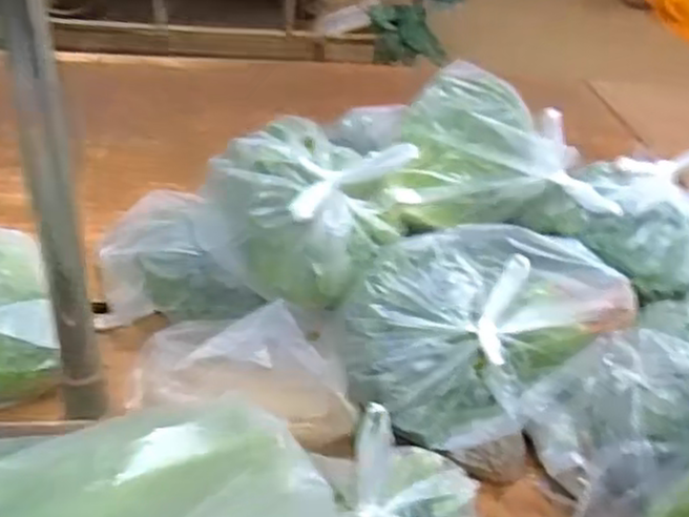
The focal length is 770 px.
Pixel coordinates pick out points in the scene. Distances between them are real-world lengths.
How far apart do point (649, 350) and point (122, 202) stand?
808 mm

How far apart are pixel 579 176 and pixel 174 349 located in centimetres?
52.5

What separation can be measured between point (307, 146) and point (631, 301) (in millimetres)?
394

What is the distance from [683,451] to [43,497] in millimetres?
564

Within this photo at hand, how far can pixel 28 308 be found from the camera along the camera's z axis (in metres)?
0.805

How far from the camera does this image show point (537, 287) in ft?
2.703

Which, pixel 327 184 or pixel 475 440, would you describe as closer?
pixel 475 440

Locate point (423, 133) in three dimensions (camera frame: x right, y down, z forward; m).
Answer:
(0.098, -0.154, 0.959)

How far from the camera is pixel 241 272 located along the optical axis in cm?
87.0

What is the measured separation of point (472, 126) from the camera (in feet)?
3.069

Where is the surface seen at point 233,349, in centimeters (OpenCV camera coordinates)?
(-11.4, 9.3, 78.7)

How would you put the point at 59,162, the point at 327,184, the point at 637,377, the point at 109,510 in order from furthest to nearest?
the point at 327,184 > the point at 637,377 > the point at 59,162 > the point at 109,510

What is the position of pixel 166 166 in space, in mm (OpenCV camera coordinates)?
(-302, -156, 1297)

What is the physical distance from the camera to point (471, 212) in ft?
3.205

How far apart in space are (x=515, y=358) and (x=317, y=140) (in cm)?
33.8

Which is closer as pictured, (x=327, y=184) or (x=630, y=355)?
(x=630, y=355)

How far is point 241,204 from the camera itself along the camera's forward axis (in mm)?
863

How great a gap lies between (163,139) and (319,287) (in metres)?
0.617

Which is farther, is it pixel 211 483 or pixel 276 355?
pixel 276 355

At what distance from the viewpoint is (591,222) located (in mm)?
898

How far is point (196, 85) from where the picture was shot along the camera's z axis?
1.513 meters

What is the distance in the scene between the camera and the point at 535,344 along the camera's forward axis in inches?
32.33

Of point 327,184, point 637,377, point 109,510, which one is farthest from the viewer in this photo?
point 327,184
